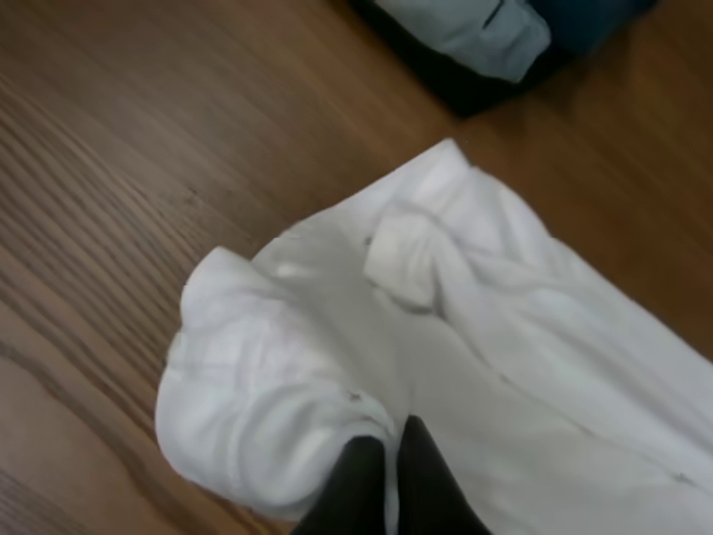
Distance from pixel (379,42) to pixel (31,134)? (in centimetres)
22.6 centimetres
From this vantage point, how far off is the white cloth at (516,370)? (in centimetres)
31.5 centimetres
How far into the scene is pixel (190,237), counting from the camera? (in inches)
11.7 inches
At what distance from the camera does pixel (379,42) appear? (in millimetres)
345 millimetres
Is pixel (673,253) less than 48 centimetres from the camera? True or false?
true
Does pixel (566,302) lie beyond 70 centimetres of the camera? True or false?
false
